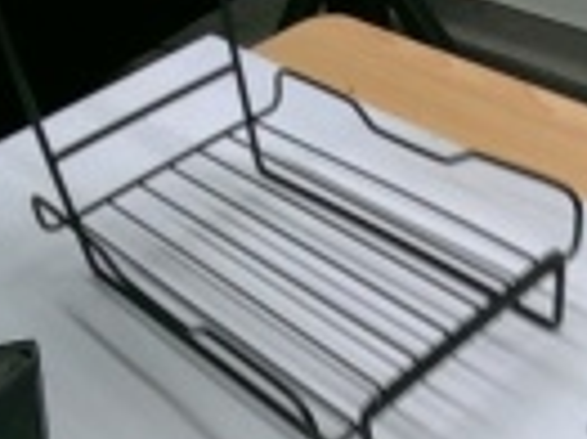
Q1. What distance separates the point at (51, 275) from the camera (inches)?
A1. About 19.1 inches from the camera.

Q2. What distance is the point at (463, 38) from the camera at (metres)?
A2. Maybe 1.799 metres.

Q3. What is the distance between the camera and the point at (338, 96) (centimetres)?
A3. I'd estimate 57.6 centimetres.

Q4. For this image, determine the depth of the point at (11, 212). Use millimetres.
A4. It's roughly 534 millimetres from the lens.

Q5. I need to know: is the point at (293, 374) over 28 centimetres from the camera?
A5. yes

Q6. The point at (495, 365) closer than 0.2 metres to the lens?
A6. no

